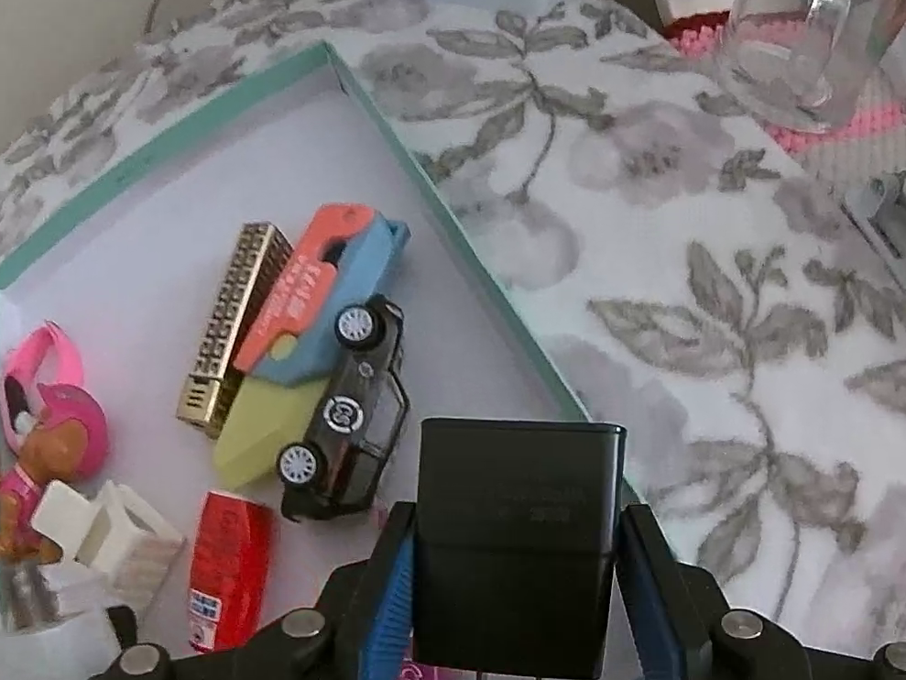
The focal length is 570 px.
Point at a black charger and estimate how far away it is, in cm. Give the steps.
Position in the image: (517, 540)
Opposite edges: (415, 540), (614, 554)
Size in pixels = √((614 − 415)² + (554 − 540)²) = 199 px
Real size ≈ 3.8 cm
Distance = focal length × real size ÷ size in pixels = 570 × 3.8 ÷ 199 = 10.9 cm
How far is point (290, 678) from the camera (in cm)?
6.4
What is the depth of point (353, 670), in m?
0.07
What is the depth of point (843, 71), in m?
0.21
